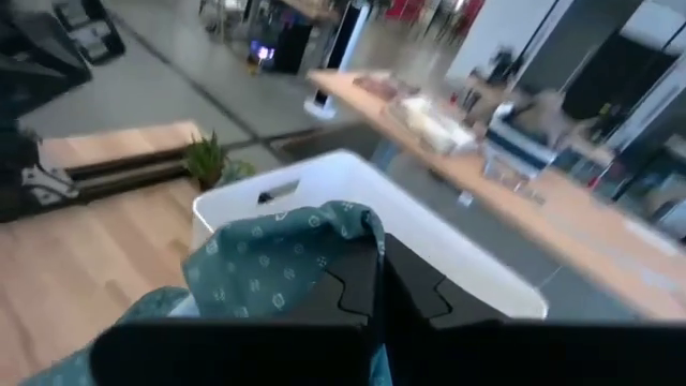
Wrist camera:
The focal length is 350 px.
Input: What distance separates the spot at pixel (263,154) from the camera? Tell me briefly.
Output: Estimated at 207.6 cm.
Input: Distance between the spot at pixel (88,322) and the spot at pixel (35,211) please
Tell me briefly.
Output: About 20.9 cm apart.
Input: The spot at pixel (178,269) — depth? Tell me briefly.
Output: Estimated at 52.9 cm.
